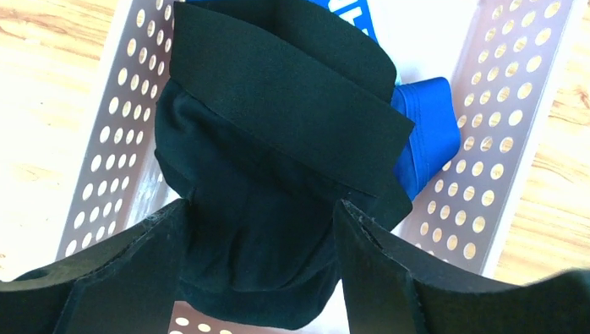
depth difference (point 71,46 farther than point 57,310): 173 mm
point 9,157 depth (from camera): 233 mm
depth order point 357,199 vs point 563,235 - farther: point 563,235
